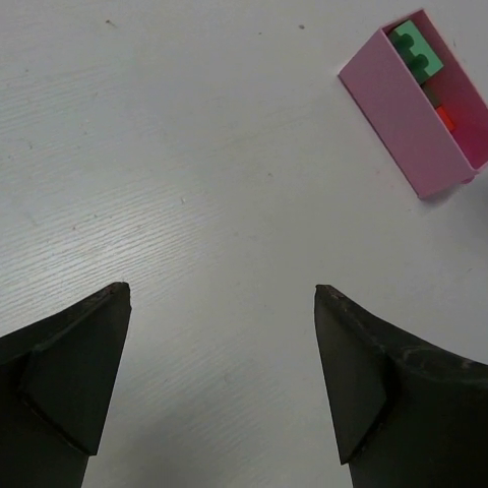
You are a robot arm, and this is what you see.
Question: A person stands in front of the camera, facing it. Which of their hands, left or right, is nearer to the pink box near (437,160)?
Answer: Left.

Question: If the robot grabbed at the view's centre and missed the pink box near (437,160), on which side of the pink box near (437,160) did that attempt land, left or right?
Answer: Left.

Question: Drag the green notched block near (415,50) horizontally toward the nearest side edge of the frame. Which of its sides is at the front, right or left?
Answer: Right.

